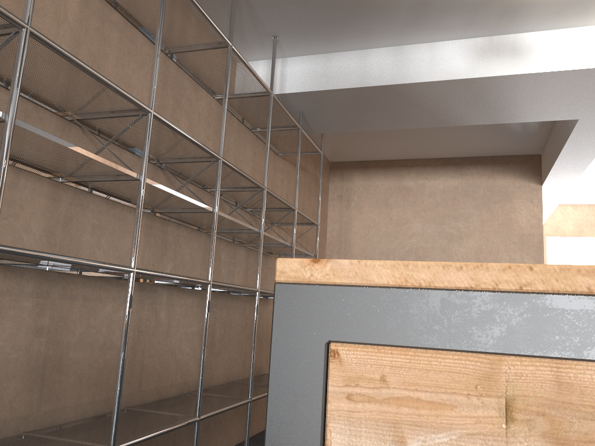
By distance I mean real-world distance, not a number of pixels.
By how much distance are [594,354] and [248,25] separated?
2879 millimetres

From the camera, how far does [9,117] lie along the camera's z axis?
4.17 feet

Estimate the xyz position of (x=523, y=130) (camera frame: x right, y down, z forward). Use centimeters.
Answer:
(198, -80, 451)

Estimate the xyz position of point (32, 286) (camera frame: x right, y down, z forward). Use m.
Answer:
(-0.93, 0.22, 1.80)

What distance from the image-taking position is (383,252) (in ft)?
17.7

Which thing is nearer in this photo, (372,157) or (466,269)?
(466,269)

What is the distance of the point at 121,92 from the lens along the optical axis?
5.52 ft

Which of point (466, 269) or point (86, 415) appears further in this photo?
point (86, 415)

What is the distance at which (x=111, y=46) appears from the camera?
7.24 feet

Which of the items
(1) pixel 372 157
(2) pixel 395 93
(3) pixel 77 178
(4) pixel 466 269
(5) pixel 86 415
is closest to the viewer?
(4) pixel 466 269

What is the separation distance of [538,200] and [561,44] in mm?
2527

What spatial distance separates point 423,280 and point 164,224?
2274mm

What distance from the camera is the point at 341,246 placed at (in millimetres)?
5547

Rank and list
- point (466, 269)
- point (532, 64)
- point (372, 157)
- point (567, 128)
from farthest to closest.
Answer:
point (372, 157) → point (567, 128) → point (532, 64) → point (466, 269)

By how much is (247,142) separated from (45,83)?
1969 millimetres

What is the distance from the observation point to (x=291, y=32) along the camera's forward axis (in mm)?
3012

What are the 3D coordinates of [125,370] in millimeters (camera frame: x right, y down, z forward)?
(-767, 662, 2301)

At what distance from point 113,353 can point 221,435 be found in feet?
4.22

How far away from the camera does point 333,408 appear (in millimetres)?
465

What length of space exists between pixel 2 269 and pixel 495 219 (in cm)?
452

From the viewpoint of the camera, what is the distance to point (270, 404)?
1.59ft

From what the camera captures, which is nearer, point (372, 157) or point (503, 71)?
point (503, 71)

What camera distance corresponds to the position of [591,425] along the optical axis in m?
0.40
